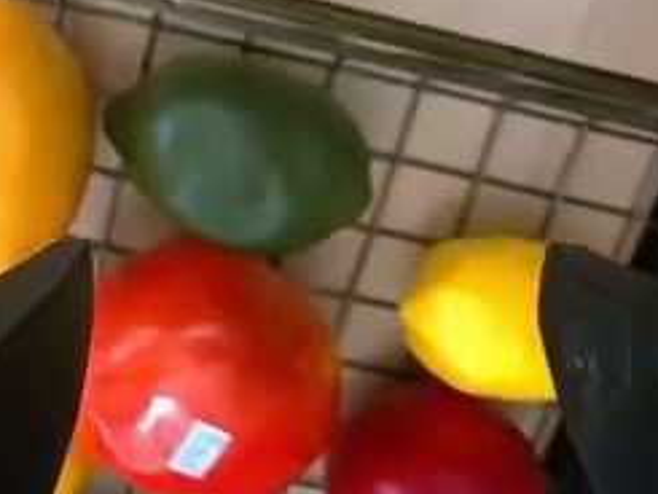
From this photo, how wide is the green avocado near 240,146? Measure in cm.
My estimate is 4.8 cm.
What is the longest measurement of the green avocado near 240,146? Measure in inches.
I'd say 3.0 in.
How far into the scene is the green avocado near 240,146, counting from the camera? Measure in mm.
The camera is 226 mm from the green avocado near 240,146.
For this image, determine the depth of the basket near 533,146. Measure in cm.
Depth: 28.5 cm.
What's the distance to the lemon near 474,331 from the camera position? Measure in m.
Close to 0.248 m.
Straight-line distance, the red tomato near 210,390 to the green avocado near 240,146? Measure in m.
roughly 0.065 m
